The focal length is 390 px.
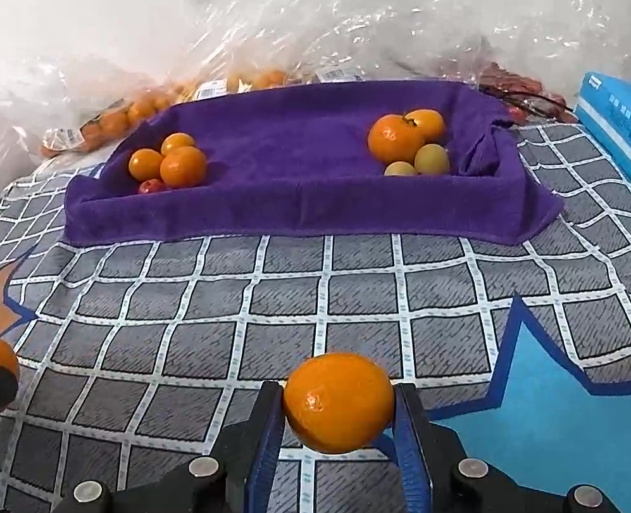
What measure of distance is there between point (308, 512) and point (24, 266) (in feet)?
1.05

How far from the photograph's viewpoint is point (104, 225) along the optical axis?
0.28 metres

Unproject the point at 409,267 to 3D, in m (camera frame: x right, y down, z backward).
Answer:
(0.054, 0.006, -0.223)

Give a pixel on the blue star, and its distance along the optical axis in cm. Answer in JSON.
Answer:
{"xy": [566, 428], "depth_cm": 13.1}

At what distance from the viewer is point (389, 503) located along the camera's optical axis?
4.80 inches

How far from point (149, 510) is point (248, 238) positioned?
0.693ft

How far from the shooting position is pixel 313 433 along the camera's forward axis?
0.10 m

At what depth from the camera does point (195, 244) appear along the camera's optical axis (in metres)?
0.27

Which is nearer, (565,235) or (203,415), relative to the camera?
(203,415)

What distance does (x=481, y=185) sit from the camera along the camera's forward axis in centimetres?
21.9

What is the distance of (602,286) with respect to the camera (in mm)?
177

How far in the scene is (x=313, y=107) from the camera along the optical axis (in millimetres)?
395

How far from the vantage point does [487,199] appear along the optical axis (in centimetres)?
22.1

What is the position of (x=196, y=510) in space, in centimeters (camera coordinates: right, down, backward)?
(-2.4, 4.8, -6.1)

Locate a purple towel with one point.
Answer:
[306, 175]

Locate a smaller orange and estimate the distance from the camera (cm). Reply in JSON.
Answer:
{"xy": [339, 403], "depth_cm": 10.2}

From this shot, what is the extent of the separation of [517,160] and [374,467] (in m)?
0.22

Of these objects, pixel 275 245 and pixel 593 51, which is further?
pixel 593 51

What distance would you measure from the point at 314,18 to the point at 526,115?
0.27m

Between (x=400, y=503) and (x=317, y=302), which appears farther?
(x=317, y=302)
